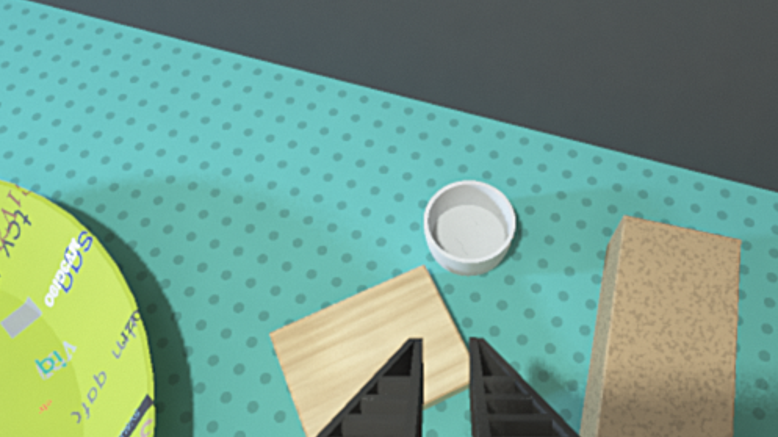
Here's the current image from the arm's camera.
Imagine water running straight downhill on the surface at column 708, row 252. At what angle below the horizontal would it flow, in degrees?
0°
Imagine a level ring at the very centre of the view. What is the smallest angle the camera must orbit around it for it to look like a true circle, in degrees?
27°
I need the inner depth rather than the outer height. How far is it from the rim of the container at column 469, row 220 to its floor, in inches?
0.7 inches
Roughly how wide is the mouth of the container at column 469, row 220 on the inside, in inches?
1.5 inches
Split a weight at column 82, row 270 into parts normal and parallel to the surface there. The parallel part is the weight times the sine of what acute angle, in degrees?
38°
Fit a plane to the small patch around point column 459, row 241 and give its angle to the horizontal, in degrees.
0°
